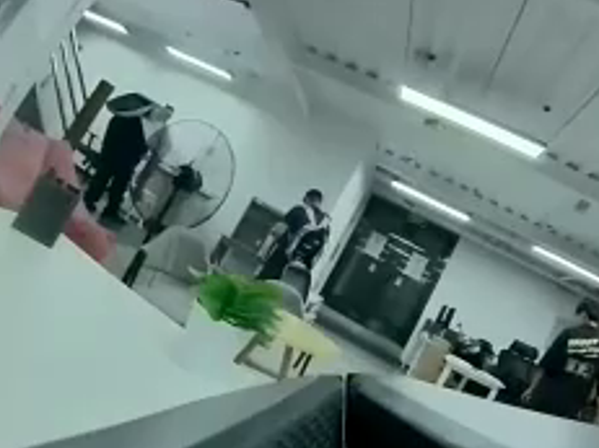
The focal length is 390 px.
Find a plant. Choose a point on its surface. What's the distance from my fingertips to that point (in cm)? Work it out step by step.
Where the fingertips would meet: pixel (370, 361), depth: about 11.0 cm
Plant: pixel (250, 304), depth: about 56.0 cm
Forward = object depth - fingertip depth = 56.0 - 11.0 = 45.0 cm
Right of the fingertips: about -14.6 cm
Down from the fingertips: about 13.1 cm
Straight-line distance = sqrt(forward^2 + right^2 + down^2) = sqrt(45.0^2 + (-14.6)^2 + 13.1^2) = 49.1 cm
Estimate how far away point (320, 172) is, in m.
4.563
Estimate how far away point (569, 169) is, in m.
3.514
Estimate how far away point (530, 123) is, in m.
3.265
